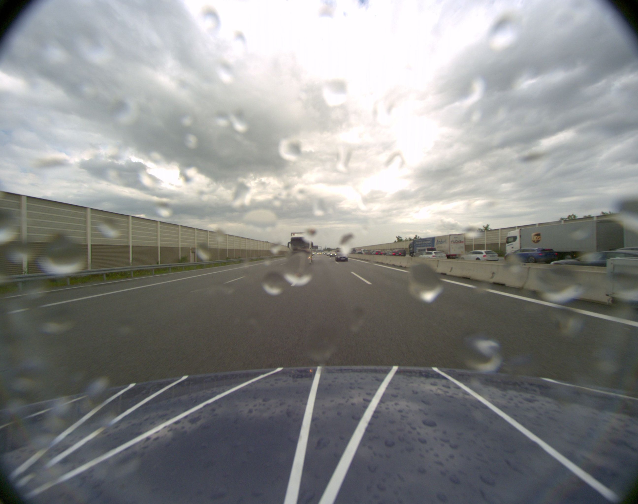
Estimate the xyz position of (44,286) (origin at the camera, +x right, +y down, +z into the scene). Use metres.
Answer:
(-16.29, 1.86, 13.23)

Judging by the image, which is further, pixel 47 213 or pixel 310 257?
pixel 310 257

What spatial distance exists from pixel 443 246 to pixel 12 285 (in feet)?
151

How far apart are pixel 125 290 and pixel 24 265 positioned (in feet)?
34.0

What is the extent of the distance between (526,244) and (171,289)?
1414 inches

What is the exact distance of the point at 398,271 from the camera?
16.9 metres

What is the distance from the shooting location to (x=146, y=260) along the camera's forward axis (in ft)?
80.4

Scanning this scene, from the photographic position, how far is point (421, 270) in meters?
15.7

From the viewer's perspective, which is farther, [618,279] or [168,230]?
[168,230]

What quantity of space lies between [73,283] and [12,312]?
9564mm

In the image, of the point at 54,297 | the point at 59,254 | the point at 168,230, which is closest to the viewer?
the point at 54,297

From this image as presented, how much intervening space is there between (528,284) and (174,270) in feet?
88.7

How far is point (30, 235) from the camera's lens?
1493 centimetres

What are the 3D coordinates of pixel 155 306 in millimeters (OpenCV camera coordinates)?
(-5371, 1706, 7326)

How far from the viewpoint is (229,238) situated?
4762cm

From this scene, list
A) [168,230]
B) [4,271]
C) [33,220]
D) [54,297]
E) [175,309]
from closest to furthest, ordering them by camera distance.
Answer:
[175,309] < [54,297] < [4,271] < [33,220] < [168,230]

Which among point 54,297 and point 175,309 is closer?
point 175,309

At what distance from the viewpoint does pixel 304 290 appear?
9435mm

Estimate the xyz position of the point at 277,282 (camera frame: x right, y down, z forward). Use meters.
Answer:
(-2.33, 1.53, 12.10)

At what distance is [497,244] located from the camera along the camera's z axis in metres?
47.8

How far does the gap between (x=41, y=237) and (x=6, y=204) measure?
8.31 feet

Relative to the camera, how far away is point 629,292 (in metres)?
2.23

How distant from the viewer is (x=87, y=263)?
18247 mm
